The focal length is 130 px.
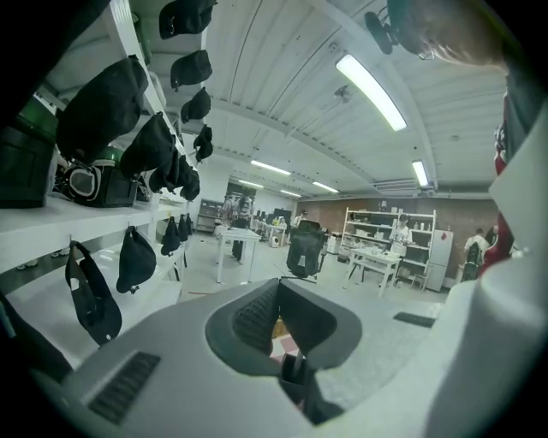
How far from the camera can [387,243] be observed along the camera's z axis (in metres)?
3.10

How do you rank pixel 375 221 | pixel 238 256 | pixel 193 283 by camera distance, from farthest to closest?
pixel 375 221 > pixel 238 256 > pixel 193 283

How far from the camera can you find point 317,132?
86.61 inches

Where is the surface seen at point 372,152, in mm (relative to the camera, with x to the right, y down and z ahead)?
(2145, -1396, 2270)

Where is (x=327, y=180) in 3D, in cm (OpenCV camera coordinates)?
(190.0, -128.1, 441.9)

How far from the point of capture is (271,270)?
99.84 inches

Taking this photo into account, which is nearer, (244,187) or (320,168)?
(320,168)

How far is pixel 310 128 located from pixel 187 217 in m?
2.50

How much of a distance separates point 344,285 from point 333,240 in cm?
287.1

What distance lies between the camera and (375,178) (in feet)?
11.11

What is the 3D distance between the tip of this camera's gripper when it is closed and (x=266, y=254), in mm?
3572

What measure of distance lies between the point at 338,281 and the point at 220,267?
2.36 meters

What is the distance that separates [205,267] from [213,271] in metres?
0.20

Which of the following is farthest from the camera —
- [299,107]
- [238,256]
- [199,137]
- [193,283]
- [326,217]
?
[326,217]

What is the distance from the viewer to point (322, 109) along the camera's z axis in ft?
4.83

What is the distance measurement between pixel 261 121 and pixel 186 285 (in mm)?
2816

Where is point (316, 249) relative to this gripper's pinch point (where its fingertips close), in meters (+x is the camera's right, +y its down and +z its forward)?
(0.572, 0.418, 1.632)

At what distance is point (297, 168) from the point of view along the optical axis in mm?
4084

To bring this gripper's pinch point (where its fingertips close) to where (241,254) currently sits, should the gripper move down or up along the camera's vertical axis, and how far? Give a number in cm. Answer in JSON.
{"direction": "down", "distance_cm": 74.8}

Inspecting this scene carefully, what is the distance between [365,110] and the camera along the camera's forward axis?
52.96 inches

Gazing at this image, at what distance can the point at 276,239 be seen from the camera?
4565mm

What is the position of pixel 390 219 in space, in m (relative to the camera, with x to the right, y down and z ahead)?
(3.572, 0.106, 3.241)

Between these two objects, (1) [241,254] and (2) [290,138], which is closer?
(2) [290,138]

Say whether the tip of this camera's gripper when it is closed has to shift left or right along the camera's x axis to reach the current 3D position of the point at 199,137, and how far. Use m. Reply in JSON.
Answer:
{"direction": "left", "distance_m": 0.641}

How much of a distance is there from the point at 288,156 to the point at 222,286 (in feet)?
11.20

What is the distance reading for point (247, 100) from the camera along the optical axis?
65.58 inches

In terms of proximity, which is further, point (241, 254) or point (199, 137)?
point (241, 254)
